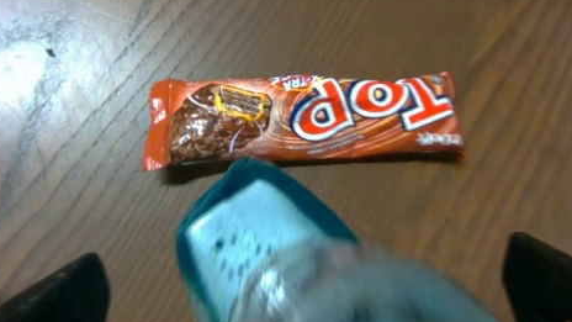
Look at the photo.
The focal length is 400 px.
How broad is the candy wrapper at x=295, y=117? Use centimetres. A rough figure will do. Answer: ~4 cm.
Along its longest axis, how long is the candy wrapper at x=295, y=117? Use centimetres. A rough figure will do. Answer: ~16 cm.
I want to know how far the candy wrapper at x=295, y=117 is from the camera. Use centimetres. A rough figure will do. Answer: ~21 cm.
